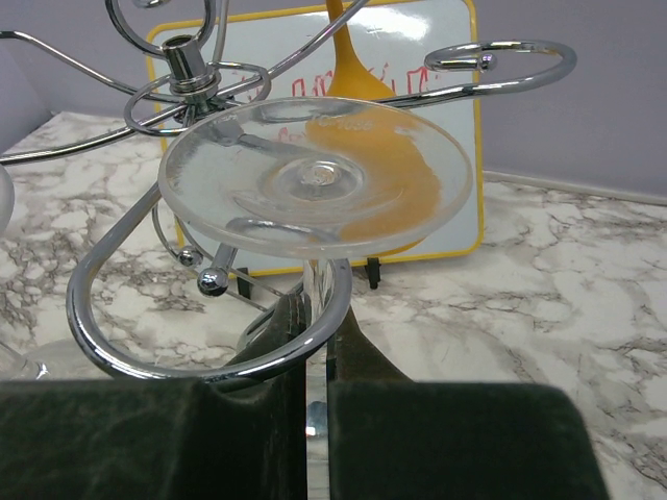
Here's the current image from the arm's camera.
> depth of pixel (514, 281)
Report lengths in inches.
Around 18.7in.
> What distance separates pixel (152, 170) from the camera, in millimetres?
665mm or so.
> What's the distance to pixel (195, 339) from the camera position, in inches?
Roughly 17.9in from the viewpoint.
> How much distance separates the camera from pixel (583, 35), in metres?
Maybe 0.449m.
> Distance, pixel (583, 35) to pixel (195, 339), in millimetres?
About 548mm apart.
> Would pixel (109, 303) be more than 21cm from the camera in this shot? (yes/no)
yes
